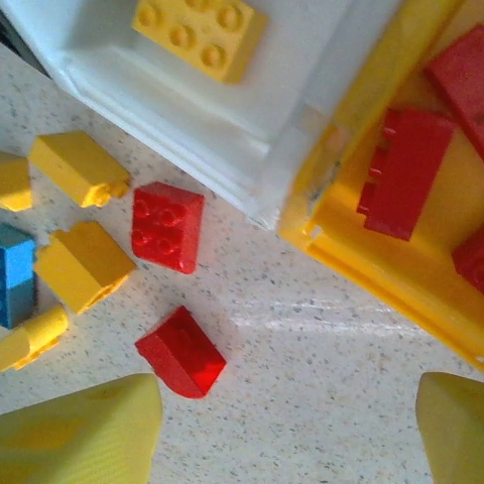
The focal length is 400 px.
[request] In a 1x2 grid whose cells are indexed by increasing x, which cell contains the curved yellow brick at pixel 36,337, column 1 or column 0?
[A] column 1
[B] column 0
[reply] B
[request] With y measured downward from the top of the image, whose center has the lower y number, the blue brick at pixel 1,251 or the curved yellow brick at pixel 36,337?
[A] the curved yellow brick
[B] the blue brick
[reply] B
[request] Reading the image line by line, starting at the top like a page of text, which of the blue brick at pixel 1,251 or the curved yellow brick at pixel 36,337 comes later?
[A] the curved yellow brick
[B] the blue brick
[reply] A
[request] Starting from the middle of the photo, should the arm slide left or right to touch the blue brick at pixel 1,251?
[A] right
[B] left
[reply] B
